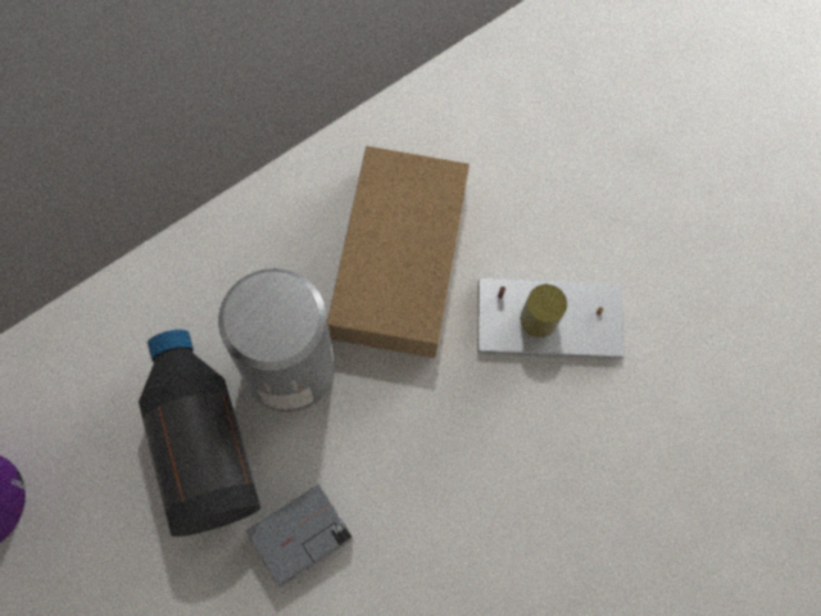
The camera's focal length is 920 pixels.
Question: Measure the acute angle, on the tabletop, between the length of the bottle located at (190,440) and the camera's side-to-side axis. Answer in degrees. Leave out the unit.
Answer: 71

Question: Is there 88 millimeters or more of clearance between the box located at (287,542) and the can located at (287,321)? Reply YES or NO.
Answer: NO

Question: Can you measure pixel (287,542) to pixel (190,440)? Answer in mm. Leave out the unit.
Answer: 95

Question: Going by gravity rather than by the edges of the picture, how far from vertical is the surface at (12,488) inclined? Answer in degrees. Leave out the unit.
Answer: 1

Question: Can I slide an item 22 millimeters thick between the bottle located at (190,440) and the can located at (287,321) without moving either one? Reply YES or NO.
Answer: NO

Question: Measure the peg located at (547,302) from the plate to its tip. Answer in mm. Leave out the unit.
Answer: 37

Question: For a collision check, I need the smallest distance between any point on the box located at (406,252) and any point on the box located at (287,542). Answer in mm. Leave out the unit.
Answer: 108

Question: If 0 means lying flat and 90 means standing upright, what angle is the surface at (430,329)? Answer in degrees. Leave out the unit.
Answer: 0

